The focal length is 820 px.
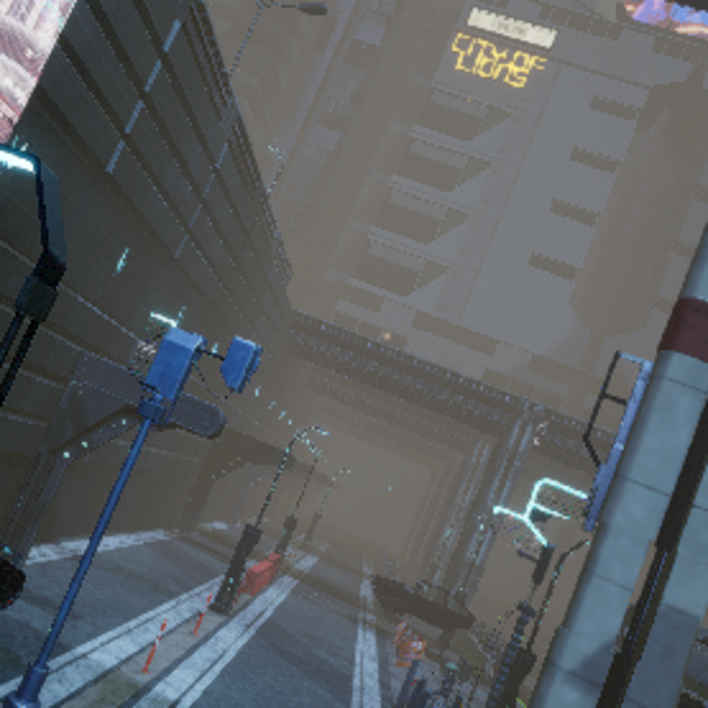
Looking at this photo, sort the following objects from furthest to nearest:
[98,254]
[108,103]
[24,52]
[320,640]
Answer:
[320,640] > [98,254] > [108,103] > [24,52]

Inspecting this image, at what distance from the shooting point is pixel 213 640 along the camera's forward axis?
18891mm

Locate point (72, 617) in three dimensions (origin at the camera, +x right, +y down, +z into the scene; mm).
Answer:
(-5610, 5159, 15462)

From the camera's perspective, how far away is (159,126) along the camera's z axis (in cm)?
1771

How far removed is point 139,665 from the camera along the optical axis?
14.4 meters

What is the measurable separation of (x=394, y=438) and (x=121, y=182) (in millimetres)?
57720

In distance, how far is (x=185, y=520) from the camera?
34797 mm

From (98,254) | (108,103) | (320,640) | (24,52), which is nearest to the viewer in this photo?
(24,52)

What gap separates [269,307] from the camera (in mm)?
36303

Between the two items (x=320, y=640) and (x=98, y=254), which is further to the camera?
(x=320, y=640)

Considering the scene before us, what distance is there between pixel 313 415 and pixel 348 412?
10.7ft

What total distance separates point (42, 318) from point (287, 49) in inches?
2979

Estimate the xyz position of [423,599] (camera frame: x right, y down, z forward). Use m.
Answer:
(2.27, 9.17, 31.42)

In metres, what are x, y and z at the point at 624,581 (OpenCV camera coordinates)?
(4.65, 4.04, 15.47)

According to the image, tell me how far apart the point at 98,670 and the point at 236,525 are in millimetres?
35246

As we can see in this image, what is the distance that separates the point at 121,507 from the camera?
26401 mm

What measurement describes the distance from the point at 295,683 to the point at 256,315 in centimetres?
1858

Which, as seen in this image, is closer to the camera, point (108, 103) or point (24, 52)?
point (24, 52)

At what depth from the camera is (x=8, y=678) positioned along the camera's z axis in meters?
11.2

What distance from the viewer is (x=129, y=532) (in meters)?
28.2

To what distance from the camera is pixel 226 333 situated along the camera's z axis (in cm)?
3126

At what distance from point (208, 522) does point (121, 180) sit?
29.2 metres
